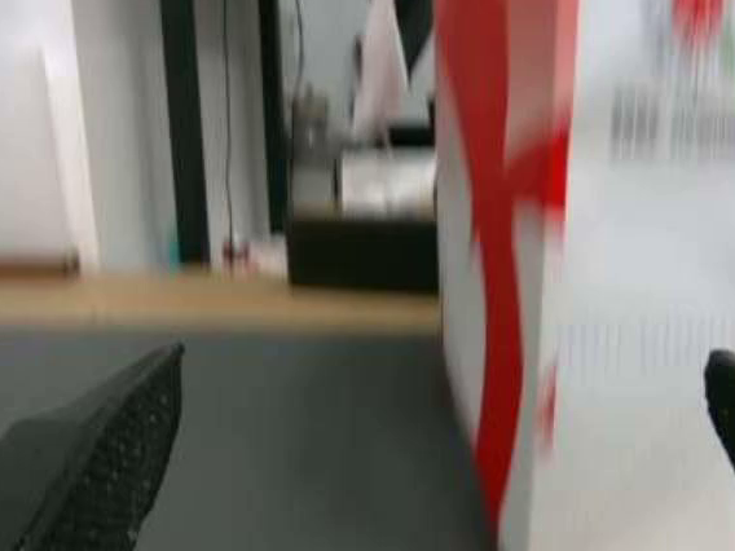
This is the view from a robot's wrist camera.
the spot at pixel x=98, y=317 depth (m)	0.698
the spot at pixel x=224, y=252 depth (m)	1.205
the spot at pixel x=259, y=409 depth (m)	0.462
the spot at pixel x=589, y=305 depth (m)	0.215
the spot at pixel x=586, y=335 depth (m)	0.217
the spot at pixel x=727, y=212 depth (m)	0.212
